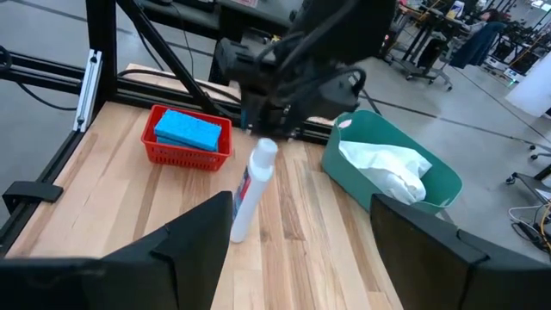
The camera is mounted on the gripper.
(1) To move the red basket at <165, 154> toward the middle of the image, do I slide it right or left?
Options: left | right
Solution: right
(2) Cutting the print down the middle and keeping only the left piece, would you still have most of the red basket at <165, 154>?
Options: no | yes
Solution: yes
